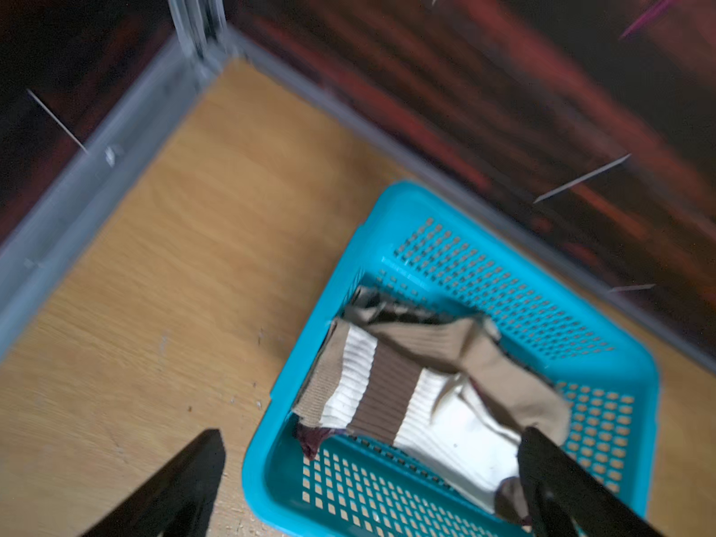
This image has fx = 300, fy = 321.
* **the teal basket located at x=420, y=252 offset from the gripper tips along pointing direction:** 24 cm.
* **required lateral move for the teal basket located at x=420, y=252:** Right.
